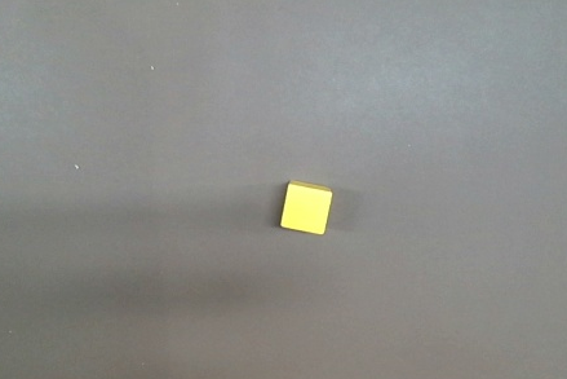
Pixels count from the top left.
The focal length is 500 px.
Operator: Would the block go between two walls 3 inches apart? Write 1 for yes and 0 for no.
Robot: 1
